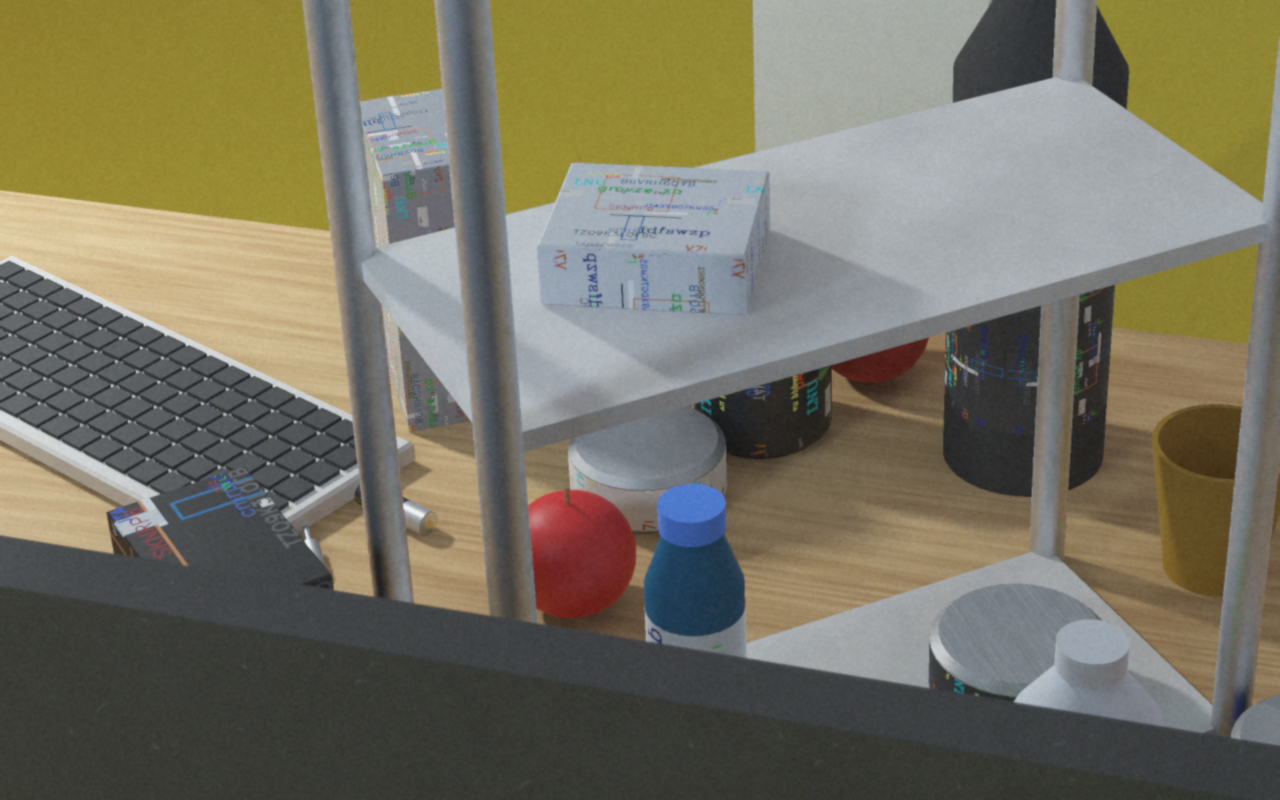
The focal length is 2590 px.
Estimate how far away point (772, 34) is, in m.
2.450
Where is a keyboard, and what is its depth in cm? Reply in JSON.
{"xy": [158, 405], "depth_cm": 147.7}
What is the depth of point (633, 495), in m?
1.360
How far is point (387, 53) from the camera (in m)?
4.151
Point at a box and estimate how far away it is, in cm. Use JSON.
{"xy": [655, 238], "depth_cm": 102.0}
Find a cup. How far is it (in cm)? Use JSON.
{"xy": [1196, 496], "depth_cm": 127.4}
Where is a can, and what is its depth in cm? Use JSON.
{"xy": [649, 462], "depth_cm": 137.2}
